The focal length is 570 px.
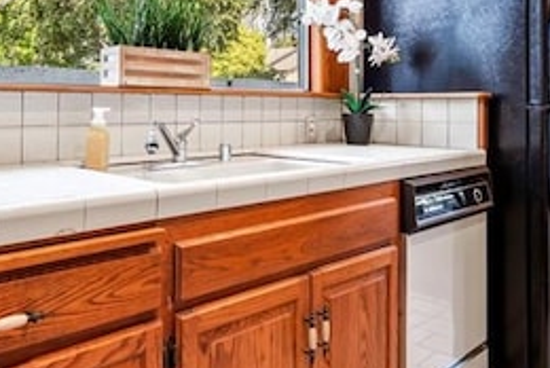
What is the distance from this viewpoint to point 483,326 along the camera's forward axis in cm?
241

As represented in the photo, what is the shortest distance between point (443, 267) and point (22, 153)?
1428 mm

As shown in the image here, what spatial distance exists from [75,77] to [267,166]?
68 cm

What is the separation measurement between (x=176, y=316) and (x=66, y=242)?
0.32 meters

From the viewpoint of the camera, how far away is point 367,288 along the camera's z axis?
1720mm

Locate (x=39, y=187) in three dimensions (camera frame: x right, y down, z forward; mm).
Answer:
(-489, 4, 1124)

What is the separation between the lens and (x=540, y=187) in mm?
2319

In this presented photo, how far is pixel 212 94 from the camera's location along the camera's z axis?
1989 millimetres

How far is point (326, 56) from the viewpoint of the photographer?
102 inches

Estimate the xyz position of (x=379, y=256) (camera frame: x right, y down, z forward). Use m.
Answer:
(0.28, 0.20, 1.75)

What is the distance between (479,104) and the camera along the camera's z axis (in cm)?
233

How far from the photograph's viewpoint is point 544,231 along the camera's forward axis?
235 cm

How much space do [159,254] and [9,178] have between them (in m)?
0.42

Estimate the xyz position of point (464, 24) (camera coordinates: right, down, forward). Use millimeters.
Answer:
(752, -667, 2385)

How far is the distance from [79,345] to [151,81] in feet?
3.12

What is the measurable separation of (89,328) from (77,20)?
113 cm

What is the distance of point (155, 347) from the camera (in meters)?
1.15

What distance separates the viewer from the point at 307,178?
1480mm
